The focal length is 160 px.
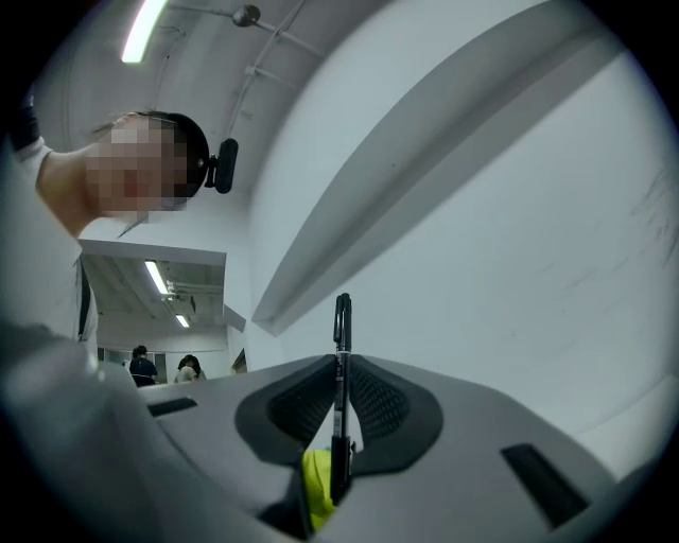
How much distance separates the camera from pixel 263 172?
4.179ft

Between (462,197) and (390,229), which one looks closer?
(462,197)

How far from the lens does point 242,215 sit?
62.69 inches

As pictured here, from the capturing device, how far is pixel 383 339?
413 mm

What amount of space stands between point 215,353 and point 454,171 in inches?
273.73

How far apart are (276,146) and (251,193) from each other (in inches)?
34.04

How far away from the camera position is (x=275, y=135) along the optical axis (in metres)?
1.239

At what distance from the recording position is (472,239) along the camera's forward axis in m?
0.267

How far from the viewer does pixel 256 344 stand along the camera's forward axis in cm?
99.6

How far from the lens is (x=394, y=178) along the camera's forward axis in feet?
1.336

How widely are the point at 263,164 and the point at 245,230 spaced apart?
72.1cm

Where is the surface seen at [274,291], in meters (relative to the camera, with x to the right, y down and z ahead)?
(-0.339, 0.095, 0.782)

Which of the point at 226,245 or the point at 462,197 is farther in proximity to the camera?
the point at 226,245

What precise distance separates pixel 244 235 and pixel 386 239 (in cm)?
152.7

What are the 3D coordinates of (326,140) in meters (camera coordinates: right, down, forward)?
(-0.045, -0.415, 0.418)

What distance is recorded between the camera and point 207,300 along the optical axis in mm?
3774

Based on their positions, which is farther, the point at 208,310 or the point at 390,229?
the point at 208,310

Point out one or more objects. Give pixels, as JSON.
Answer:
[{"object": "black pen", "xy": [343, 349]}]
